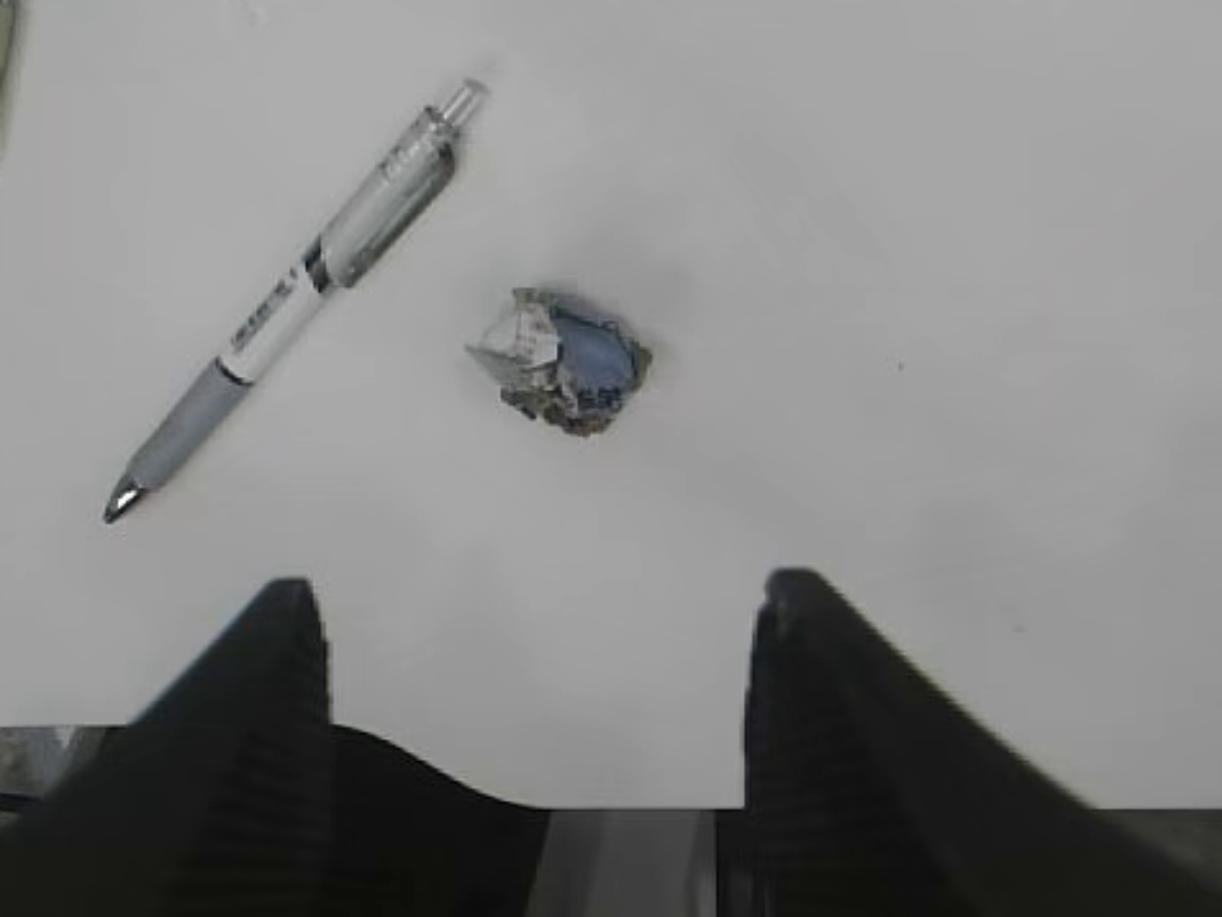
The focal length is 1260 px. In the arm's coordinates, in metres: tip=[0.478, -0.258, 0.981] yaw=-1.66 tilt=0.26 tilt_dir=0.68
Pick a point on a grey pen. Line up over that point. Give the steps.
Grey pen: at (419, 165)
Where the gripper would land: (658, 263)
Error right in the picture: about -0.057 m
Error up in the picture: about 0.023 m
Picture right, in the arm's axes = (cos(yaw), sin(yaw)) = (cos(-1.66), sin(-1.66)) = (-0.089, -0.996)
Picture up, in the arm's axes = (-sin(yaw), cos(yaw)) = (0.996, -0.089)
Move = error right * picture right + error up * picture up = -0.057 * (-0.089, -0.996) + 0.023 * (0.996, -0.089) = (0.028, 0.055) m
Target = tip + move = (0.478, -0.258) + (0.028, 0.055) = (0.506, -0.203) m
Length of the move = sqrt(0.028^2 + 0.055^2) = 0.062 m
Lined up before moving (within 0.02 m)? 0.062 >= 0.02, so no
